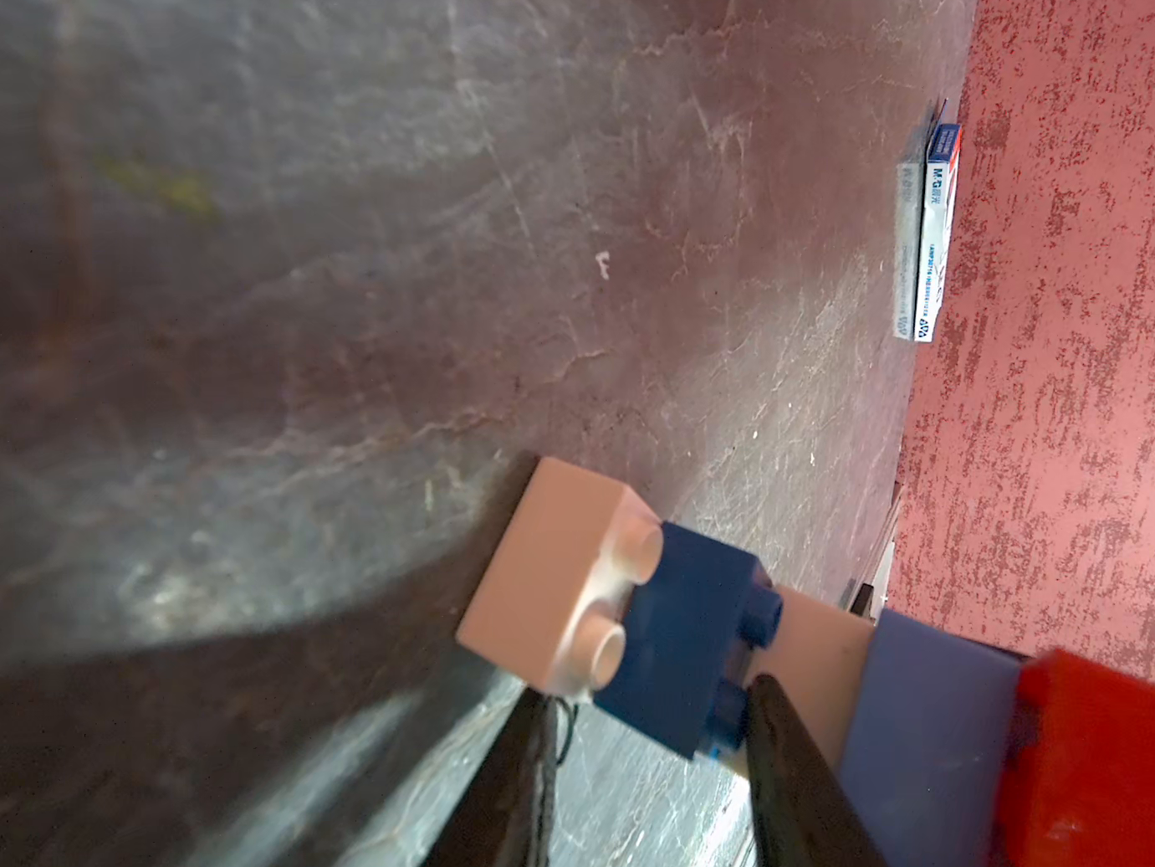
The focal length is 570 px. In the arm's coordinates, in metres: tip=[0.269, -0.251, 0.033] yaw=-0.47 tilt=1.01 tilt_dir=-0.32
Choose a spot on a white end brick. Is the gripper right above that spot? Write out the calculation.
White end brick: pixel (547, 583)
Going straight down, the gripper lands at: (649, 707)
Gap right in the picture ~ -0.007 m
Gap up in the picture ~ 0.022 m
Picture right, in the arm's axes = (cos(yaw), sin(yaw)) = (cos(-0.47), sin(-0.47)) = (0.892, -0.453)
Picture up, in the arm's axes = (-sin(yaw), cos(yaw)) = (0.453, 0.892)
Move = gap right * picture right + gap up * picture up = -0.007 * (0.892, -0.453) + 0.022 * (0.453, 0.892) = (0.004, 0.023) m
Goal = tip + move = (0.269, -0.251) + (0.004, 0.023) = (0.273, -0.228) m
Length of the move = sqrt(0.004**2 + 0.023**2) = 0.023 m
Lined up (within 0.02 m)? 0.023 >= 0.02, so no
